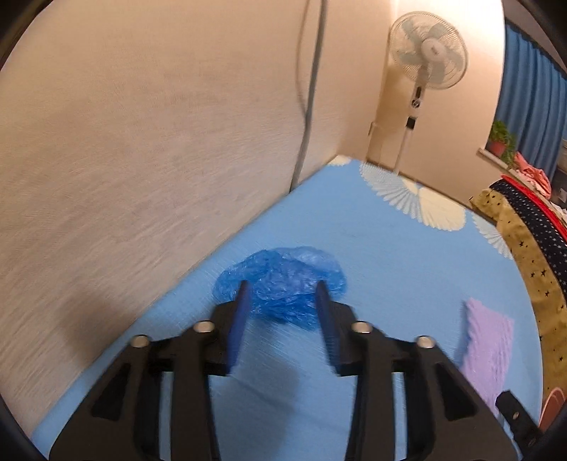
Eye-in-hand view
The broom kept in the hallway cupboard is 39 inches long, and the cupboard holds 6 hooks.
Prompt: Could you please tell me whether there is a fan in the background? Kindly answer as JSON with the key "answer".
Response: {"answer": "yes"}

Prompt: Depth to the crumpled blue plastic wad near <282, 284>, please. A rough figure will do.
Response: 16 cm.

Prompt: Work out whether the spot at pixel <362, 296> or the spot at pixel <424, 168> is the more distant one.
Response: The spot at pixel <424, 168>.

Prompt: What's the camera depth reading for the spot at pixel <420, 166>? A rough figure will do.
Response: 118 cm.

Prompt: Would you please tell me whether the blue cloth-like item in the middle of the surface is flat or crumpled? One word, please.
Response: Crumpled

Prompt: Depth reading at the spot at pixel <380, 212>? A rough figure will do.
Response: 32 cm.

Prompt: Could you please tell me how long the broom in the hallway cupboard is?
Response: It is 39 inches long.

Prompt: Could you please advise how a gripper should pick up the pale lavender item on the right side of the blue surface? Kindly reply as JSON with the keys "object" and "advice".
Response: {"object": "pale lavender item", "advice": "Approach from above, pinch it gently near an edge, and lift slowly without dragging the surface beneath."}

